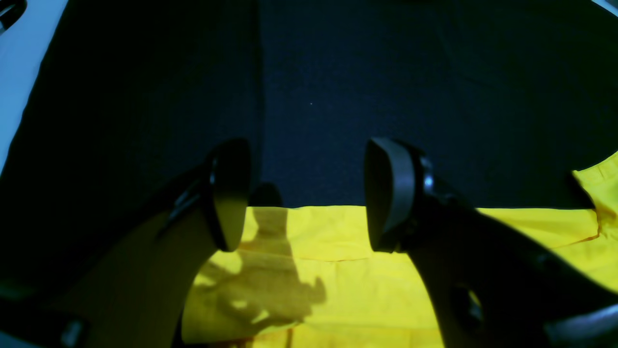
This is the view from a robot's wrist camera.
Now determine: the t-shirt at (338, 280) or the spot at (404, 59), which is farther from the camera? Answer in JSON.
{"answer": "spot at (404, 59)"}
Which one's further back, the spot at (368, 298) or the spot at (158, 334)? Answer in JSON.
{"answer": "spot at (368, 298)"}
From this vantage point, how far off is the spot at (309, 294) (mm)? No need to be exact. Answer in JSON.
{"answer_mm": 202}
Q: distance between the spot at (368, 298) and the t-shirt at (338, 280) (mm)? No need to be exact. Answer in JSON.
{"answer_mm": 27}
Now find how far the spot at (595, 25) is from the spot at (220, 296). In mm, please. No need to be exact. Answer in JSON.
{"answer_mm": 857}
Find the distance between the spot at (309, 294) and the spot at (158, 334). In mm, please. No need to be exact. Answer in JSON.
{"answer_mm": 149}
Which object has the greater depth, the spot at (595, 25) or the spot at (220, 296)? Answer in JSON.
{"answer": "spot at (595, 25)"}
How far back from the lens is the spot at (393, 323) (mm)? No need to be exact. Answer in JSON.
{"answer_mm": 203}
